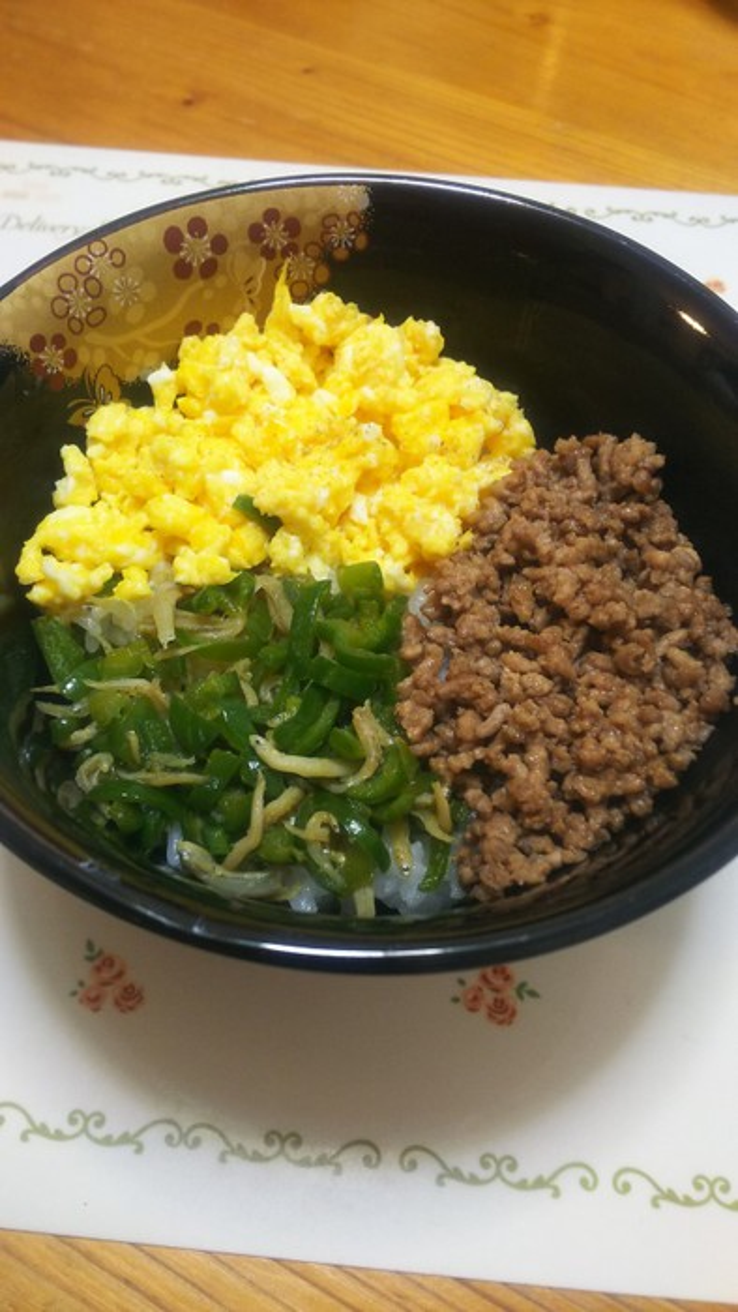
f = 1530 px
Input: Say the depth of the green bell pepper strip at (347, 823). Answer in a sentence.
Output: From the viewpoint of this photo, the green bell pepper strip at (347, 823) is 31 centimeters away.
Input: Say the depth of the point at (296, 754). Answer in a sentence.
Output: From the viewpoint of this photo, the point at (296, 754) is 31 centimeters away.
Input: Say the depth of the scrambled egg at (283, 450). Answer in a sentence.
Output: From the viewpoint of this photo, the scrambled egg at (283, 450) is 34 centimeters away.
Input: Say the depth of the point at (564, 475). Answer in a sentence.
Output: From the viewpoint of this photo, the point at (564, 475) is 35 centimeters away.
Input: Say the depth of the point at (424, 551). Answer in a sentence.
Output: From the viewpoint of this photo, the point at (424, 551) is 34 centimeters away.
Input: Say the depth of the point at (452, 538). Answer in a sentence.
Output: From the viewpoint of this photo, the point at (452, 538) is 34 centimeters away.
